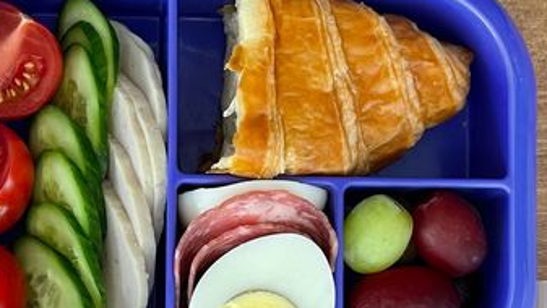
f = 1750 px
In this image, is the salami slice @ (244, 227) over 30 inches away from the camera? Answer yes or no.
No
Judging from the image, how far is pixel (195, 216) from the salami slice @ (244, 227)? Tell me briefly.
Approximately 0.6 inches.
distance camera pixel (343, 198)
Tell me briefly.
The depth is 20.9 inches.
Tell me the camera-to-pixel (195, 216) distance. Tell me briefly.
I'd say 20.7 inches.
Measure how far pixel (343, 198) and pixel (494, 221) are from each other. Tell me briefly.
Just about 1.9 inches.
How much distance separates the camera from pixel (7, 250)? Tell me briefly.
Around 20.8 inches.
